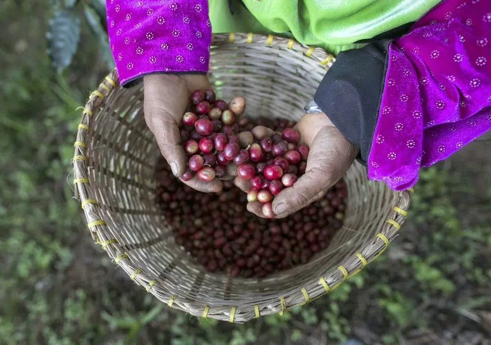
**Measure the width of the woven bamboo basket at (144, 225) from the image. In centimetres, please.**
37.0 centimetres

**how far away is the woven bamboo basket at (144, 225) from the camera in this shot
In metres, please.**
0.604 metres

